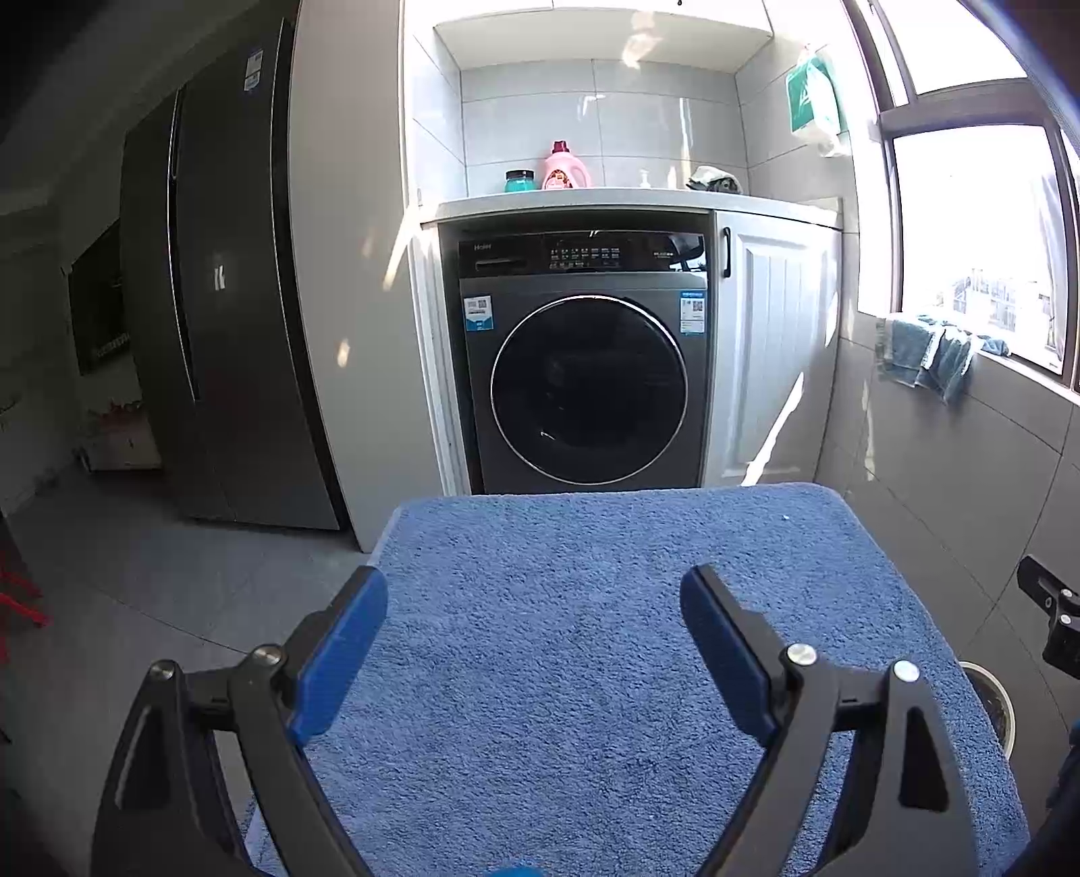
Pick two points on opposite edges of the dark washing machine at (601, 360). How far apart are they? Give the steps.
Real span ≈ 58.5 cm
Opposite edges: (467, 364), (708, 357)
Apparent span = √((708 − 467)² + (364 − 357)²) = 241 px
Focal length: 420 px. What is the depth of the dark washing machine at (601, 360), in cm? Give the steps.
Depth = focal length × real span / apparent span = 420 × 58.5 / 241 = 102.0 cm
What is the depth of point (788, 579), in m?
0.34
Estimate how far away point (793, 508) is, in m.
0.44
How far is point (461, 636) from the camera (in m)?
0.33
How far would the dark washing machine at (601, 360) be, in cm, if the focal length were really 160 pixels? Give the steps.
Depth = focal length × real span / apparent span = 160 × 58.5 / 241 = 38.8 cm
